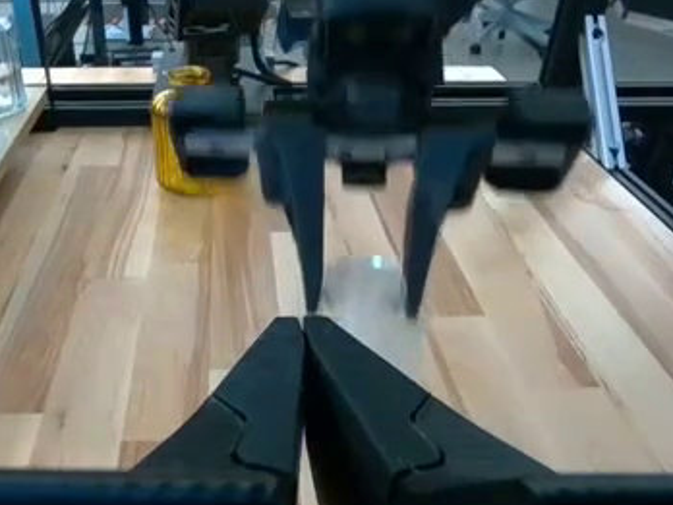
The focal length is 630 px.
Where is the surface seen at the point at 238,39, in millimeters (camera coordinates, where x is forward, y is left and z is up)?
(612, 98, 212)

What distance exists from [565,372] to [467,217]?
170 mm

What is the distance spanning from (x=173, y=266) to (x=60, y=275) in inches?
3.08

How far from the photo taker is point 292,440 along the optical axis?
0.210ft

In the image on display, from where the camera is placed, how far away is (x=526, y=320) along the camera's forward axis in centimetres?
42.3

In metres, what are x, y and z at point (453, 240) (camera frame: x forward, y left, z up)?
(0.493, -0.086, 0.009)

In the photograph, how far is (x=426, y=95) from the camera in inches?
11.18

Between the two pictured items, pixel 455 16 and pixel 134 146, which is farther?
pixel 134 146

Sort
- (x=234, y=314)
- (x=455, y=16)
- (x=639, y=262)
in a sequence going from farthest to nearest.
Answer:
(x=639, y=262)
(x=234, y=314)
(x=455, y=16)

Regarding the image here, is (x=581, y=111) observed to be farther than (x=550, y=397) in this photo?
No

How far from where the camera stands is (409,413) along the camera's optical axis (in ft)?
0.234

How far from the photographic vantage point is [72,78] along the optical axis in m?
0.678

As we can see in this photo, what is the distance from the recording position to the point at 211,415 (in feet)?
0.224

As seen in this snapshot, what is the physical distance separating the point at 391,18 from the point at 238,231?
0.263m

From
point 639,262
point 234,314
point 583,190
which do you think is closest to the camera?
point 234,314

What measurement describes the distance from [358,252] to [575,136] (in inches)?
8.53

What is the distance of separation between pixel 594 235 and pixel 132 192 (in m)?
0.374

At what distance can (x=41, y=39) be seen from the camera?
4.849ft

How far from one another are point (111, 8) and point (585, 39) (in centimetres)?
251.2

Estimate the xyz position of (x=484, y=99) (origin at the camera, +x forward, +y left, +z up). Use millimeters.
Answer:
(713, -160, 169)

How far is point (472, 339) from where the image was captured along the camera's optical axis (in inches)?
15.81

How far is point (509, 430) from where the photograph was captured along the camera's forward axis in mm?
345

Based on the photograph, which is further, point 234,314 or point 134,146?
point 134,146
